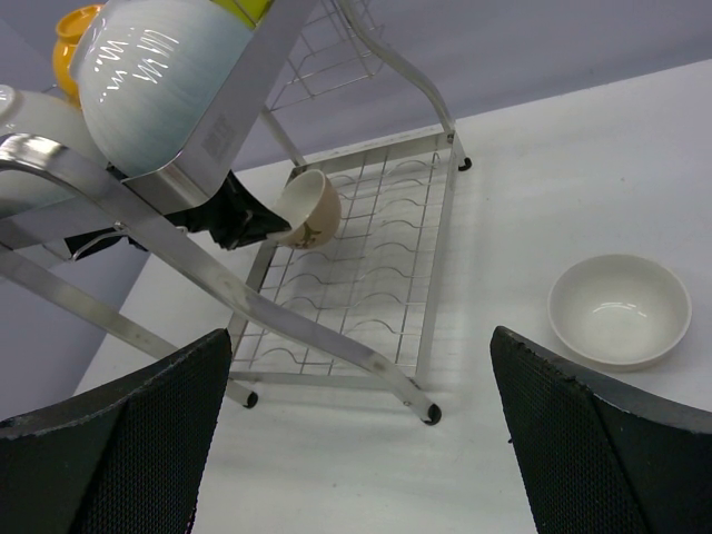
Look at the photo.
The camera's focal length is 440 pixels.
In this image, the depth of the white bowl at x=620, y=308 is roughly 442 millimeters.
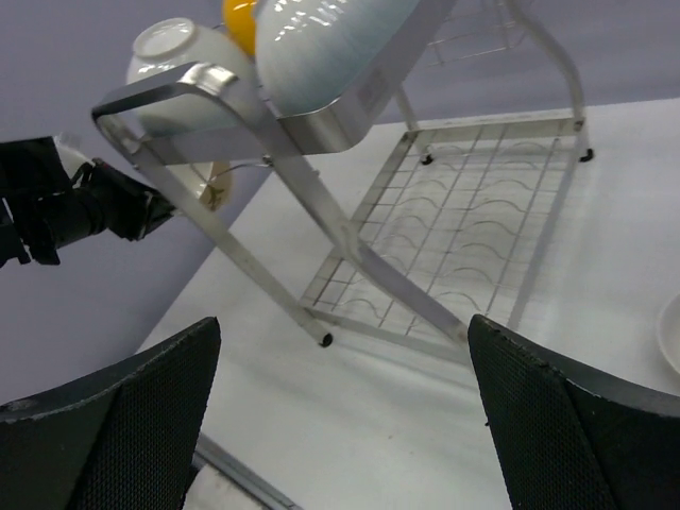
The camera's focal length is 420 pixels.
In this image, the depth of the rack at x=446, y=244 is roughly 581 millimeters.
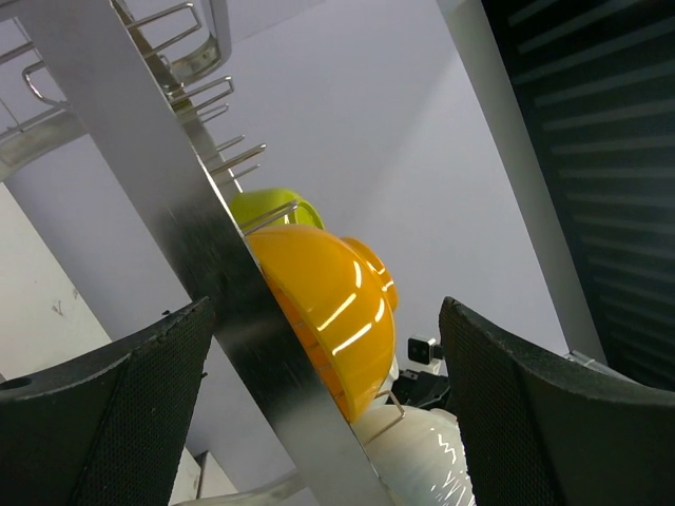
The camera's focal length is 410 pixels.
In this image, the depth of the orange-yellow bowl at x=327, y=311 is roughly 182 millimeters.
